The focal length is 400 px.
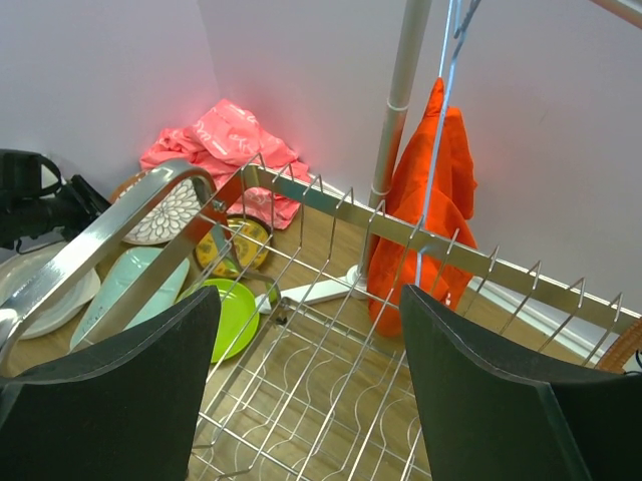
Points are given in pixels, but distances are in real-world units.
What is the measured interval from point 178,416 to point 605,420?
0.324 feet

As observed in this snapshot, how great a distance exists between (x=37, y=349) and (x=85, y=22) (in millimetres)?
532

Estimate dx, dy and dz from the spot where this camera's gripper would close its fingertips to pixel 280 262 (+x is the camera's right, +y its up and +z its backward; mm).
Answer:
(-75, -17, -587)

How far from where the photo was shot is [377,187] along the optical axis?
1.594 feet

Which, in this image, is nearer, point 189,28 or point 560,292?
point 560,292

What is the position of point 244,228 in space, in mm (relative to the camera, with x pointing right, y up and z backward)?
(-156, 27, -776)

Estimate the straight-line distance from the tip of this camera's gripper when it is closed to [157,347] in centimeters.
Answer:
6.4

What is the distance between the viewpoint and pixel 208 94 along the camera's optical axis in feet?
2.92

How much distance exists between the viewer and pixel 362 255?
616 millimetres

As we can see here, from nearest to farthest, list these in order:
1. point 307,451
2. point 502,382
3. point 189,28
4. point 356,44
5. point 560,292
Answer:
1. point 502,382
2. point 560,292
3. point 307,451
4. point 356,44
5. point 189,28

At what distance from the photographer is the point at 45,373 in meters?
0.07

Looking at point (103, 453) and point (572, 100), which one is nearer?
point (103, 453)

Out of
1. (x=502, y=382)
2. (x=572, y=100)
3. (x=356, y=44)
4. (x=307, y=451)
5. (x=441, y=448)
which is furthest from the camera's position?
(x=356, y=44)

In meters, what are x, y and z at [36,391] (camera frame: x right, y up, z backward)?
(-0.041, -0.021, -0.056)

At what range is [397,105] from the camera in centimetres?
38.7

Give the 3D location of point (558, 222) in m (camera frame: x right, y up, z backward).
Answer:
(0.332, 0.028, -0.552)

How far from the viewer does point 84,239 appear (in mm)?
248

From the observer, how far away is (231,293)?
0.68 m

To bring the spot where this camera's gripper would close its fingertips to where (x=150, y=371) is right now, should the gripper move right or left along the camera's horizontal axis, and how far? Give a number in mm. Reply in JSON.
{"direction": "left", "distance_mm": 34}

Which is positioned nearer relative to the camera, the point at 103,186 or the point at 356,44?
the point at 356,44

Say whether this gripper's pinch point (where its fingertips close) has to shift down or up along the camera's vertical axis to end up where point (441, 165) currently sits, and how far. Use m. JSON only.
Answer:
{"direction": "up", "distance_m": 0.103}

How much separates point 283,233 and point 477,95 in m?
0.42

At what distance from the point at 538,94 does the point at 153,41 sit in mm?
661

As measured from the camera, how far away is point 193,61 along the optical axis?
81.4 centimetres

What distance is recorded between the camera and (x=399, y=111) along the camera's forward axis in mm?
391

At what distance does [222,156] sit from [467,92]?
44.5 centimetres

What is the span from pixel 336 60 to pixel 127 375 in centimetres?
64.5
